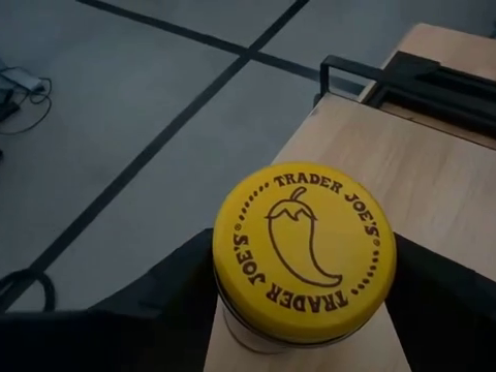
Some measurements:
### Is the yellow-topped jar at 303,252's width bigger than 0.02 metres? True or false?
true

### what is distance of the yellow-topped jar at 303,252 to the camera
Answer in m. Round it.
approx. 0.08 metres

